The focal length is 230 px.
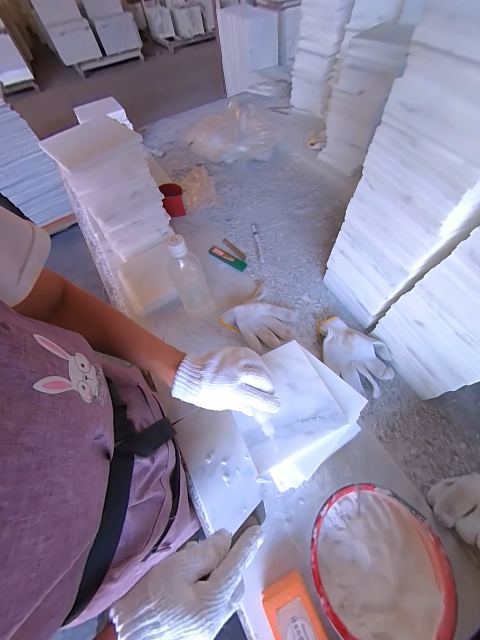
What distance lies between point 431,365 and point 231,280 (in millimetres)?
429

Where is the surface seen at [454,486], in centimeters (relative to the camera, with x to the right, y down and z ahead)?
(32.8, 25.5, 35.9)

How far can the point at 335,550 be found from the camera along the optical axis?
32.3cm

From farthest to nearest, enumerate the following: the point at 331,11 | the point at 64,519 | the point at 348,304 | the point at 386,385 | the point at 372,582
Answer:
the point at 331,11 → the point at 348,304 → the point at 386,385 → the point at 372,582 → the point at 64,519

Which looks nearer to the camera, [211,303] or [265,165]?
[211,303]

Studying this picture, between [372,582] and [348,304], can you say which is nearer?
[372,582]

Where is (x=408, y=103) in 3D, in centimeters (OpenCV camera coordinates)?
(18.6, -24.0, 26.0)

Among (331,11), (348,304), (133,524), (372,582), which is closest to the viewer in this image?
(133,524)

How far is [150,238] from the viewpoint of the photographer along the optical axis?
612 millimetres

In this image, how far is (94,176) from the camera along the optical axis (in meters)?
0.434

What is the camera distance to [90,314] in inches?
12.29

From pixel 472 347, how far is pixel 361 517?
0.281 m

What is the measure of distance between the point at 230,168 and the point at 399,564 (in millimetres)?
1047

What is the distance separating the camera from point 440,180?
10.37 inches

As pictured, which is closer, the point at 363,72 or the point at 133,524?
the point at 133,524

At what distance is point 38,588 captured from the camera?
14.5 cm

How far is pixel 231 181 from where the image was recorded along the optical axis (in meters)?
0.814

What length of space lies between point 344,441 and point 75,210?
100.5 centimetres

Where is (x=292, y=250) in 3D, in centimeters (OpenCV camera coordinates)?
(14.3, -19.0, 64.1)

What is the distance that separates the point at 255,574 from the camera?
1.091ft

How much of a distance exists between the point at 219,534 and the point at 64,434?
21.7 cm

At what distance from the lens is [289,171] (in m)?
0.825

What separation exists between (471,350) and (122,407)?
47.3 centimetres
